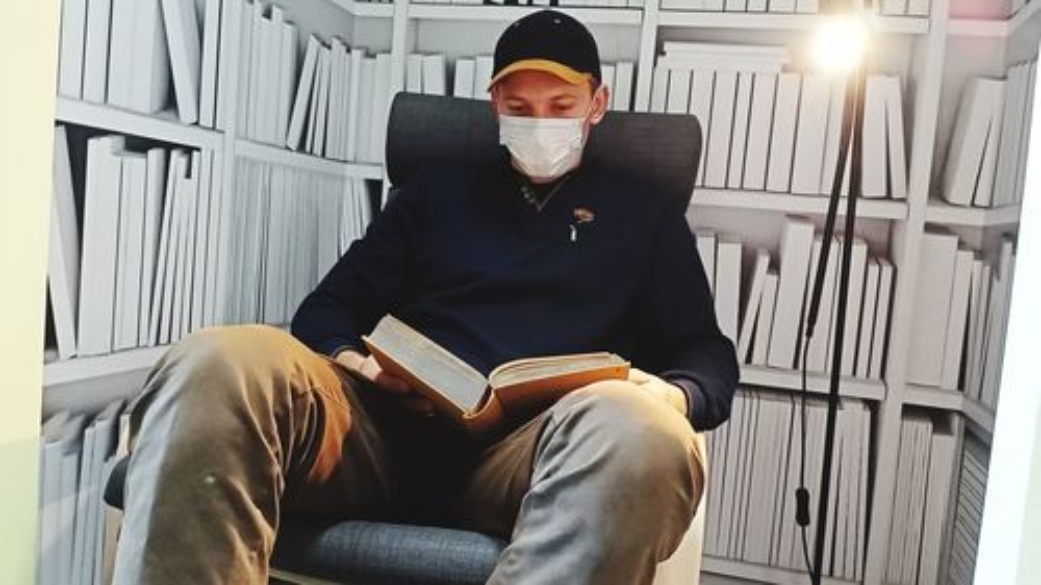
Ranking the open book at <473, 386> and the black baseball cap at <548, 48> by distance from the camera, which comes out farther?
the black baseball cap
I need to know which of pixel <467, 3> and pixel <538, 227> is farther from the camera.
pixel <467, 3>
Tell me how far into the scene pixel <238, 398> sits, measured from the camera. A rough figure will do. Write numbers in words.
one hundred seventy-eight centimetres
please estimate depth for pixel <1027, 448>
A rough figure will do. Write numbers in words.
one hundred twenty-seven centimetres
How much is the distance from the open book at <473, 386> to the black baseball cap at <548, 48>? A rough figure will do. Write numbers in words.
sixty-seven centimetres
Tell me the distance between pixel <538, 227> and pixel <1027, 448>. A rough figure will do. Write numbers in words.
one hundred twenty-one centimetres
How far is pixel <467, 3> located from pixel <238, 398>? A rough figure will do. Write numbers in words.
one hundred forty-five centimetres
